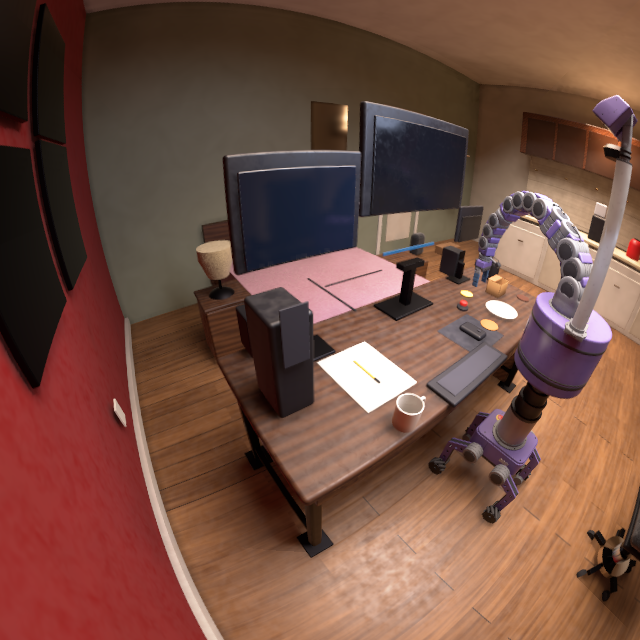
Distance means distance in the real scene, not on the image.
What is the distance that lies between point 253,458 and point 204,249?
1364mm

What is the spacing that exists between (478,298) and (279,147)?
7.966ft

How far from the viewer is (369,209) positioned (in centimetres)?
104.0

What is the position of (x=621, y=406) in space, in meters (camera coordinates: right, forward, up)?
(2.692, 1.563, -0.772)

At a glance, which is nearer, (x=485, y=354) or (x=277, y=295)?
(x=277, y=295)

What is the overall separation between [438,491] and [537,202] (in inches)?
57.39

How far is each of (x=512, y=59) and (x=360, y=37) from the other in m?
2.07

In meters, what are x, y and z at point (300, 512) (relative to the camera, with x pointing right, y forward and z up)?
(-0.087, 1.129, -0.863)

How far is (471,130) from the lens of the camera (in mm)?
4146

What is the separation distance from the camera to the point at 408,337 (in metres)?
1.26

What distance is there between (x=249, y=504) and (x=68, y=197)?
1.89 m

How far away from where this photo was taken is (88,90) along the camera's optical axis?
1.39m

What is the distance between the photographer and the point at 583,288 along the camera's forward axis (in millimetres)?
706

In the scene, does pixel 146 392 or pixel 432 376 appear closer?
pixel 432 376

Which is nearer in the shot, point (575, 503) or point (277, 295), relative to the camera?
point (277, 295)

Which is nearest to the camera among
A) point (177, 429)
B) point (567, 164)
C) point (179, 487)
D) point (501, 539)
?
point (501, 539)

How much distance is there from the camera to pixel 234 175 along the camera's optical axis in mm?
686

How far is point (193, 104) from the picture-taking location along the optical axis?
201.5cm

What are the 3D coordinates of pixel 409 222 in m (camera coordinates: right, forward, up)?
(1.398, 4.301, 1.523)

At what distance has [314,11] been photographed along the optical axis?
189.5 centimetres

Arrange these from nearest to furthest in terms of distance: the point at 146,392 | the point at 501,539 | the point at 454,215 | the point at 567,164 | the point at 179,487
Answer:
the point at 501,539, the point at 179,487, the point at 146,392, the point at 567,164, the point at 454,215

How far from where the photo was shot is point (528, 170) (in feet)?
12.34

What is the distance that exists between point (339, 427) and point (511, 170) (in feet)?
18.09
